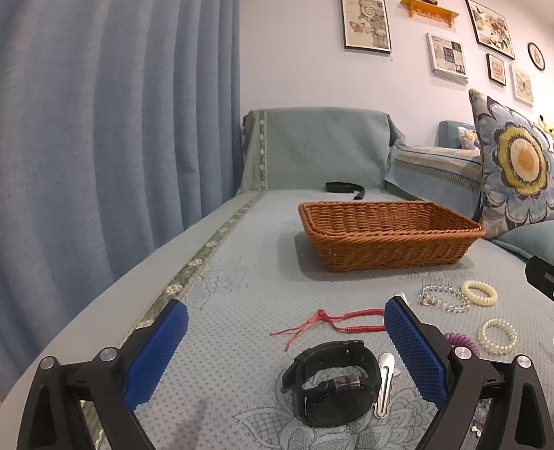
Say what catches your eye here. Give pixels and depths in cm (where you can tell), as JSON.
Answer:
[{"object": "black strap", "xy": [344, 187], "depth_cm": 113.1}, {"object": "brown wicker basket", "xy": [389, 235], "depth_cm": 29.1}, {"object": "red cord bracelet", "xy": [344, 321]}, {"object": "silver hair clip", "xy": [385, 382]}, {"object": "black watch", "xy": [332, 382], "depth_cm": 12.3}]

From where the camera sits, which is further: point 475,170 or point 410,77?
point 410,77

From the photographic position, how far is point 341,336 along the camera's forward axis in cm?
21.4

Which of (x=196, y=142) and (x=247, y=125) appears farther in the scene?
(x=247, y=125)

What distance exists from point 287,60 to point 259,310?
150.9 cm

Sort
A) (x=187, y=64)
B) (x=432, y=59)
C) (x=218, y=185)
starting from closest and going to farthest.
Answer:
(x=187, y=64), (x=218, y=185), (x=432, y=59)

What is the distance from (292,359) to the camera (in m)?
0.191

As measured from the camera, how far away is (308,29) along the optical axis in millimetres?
1219

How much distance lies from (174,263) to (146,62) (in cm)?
55.7

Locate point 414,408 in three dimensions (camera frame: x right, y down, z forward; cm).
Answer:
(9.8, 13.2, 12.5)

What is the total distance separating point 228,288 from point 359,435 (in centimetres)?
23.6

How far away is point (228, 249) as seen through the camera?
44.7cm

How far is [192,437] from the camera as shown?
117 mm

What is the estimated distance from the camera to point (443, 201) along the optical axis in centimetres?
67.4

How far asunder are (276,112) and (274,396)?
1347mm

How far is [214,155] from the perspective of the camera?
96.7 centimetres

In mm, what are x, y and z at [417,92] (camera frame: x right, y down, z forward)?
(885, -854, 1255)

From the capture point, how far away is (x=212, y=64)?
83.9cm
